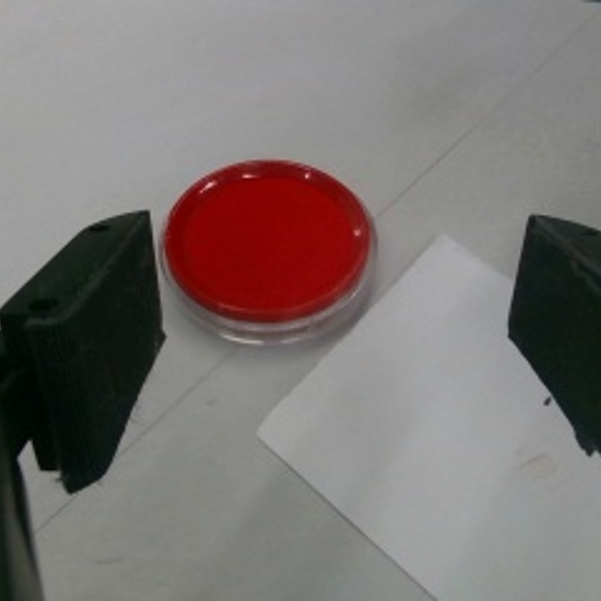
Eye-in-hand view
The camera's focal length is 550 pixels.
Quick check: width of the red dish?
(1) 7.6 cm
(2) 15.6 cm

1

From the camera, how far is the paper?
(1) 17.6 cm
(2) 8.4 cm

1

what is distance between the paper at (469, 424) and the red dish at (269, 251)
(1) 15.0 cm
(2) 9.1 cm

2

